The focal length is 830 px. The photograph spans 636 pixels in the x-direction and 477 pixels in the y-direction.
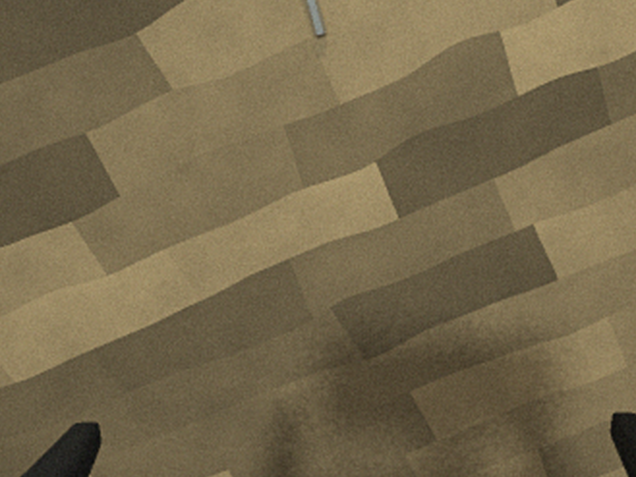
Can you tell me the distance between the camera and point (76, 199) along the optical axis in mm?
376

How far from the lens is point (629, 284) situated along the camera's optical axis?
0.397 metres

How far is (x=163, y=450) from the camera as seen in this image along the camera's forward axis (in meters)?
0.433

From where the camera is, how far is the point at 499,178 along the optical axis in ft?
1.226

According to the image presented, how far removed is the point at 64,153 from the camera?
368 mm

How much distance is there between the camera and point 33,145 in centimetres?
36.6

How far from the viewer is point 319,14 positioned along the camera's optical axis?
13.36 inches

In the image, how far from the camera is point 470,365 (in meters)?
0.415

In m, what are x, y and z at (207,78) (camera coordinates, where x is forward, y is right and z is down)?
(0.354, -0.047, -0.069)

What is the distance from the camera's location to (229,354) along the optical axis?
0.410m
